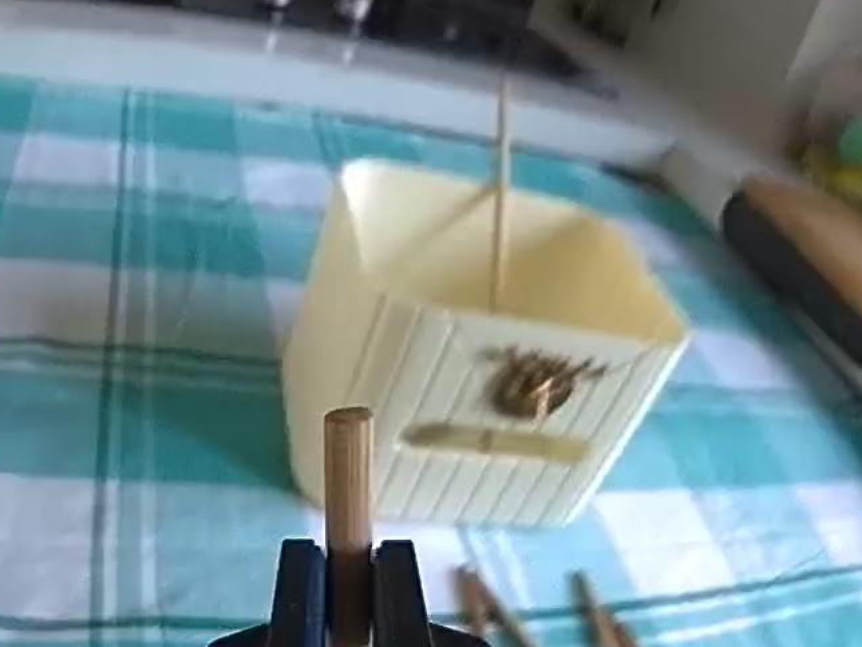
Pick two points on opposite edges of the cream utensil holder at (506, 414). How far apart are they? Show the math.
Real size: about 17.8 cm
Opposite edges: (448, 521), (519, 193)
Size in pixels = sqrt((519 - 448)^2 + (521 - 193)^2) = 336 px
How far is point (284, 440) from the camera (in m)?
0.422
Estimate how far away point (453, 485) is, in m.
0.387
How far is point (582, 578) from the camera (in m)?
0.395
